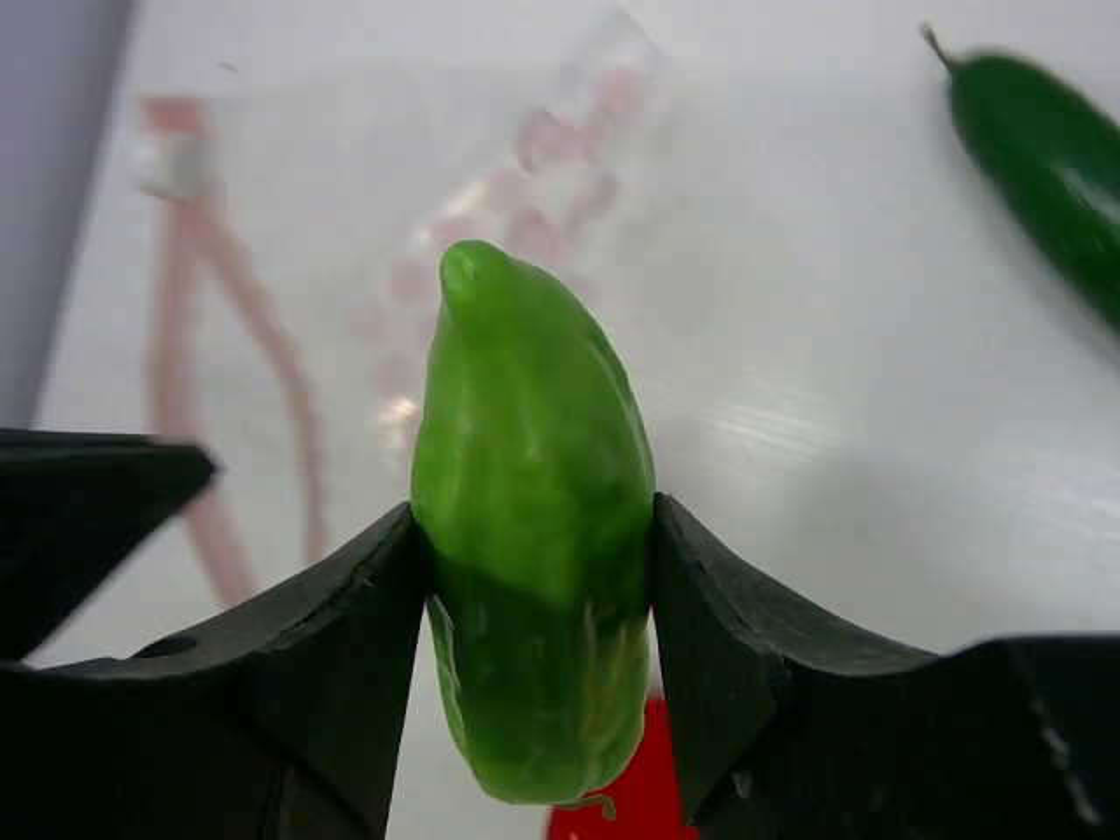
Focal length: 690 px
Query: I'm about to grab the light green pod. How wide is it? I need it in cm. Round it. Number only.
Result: 4
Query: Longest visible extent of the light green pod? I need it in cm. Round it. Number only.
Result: 10
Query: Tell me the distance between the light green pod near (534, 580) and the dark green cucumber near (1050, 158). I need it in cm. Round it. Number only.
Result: 23
